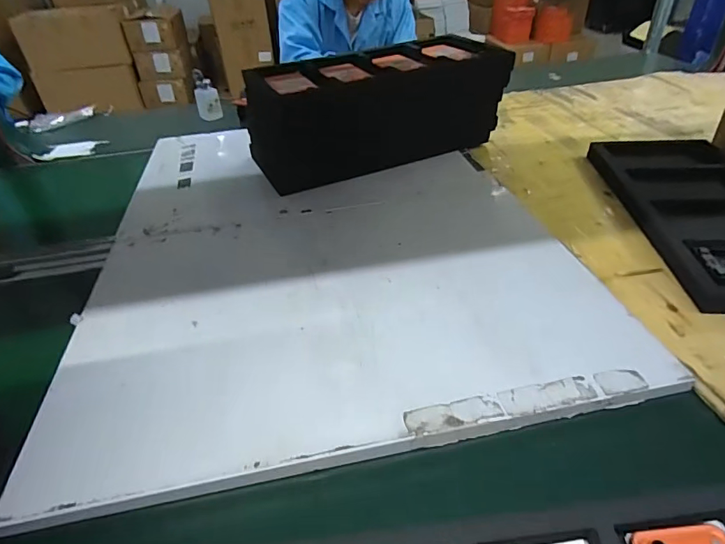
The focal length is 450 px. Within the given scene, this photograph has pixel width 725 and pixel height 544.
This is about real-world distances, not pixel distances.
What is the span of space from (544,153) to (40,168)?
1.171 meters

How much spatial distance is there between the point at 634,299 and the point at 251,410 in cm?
50.0

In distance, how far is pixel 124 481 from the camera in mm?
424

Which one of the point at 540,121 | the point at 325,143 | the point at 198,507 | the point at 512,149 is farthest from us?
the point at 540,121

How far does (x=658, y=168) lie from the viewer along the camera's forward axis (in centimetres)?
81.7

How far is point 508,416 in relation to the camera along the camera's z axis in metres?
0.456

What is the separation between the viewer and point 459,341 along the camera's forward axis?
21.16 inches

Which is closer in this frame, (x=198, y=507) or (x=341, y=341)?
(x=198, y=507)

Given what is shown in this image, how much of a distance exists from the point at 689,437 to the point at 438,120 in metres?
0.697

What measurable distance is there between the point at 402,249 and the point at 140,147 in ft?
2.919

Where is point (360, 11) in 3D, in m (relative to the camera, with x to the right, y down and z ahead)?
(-0.007, -0.809, 1.406)

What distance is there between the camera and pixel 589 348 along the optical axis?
522 mm

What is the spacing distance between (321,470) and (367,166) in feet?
2.096

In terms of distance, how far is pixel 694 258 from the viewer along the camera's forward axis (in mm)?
621

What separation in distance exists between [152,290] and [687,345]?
693 millimetres

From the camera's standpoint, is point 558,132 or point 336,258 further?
point 558,132

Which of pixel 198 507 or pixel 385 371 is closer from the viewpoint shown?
pixel 198 507

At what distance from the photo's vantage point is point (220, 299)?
24.63 inches

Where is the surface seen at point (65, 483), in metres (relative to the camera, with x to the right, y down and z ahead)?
(-0.279, 0.198, 0.425)

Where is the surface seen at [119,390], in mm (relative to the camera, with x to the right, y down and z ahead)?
(-271, 132, 505)

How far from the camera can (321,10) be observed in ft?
4.476

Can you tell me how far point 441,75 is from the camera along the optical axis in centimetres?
86.8

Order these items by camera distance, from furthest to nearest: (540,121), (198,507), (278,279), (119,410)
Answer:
1. (540,121)
2. (278,279)
3. (119,410)
4. (198,507)
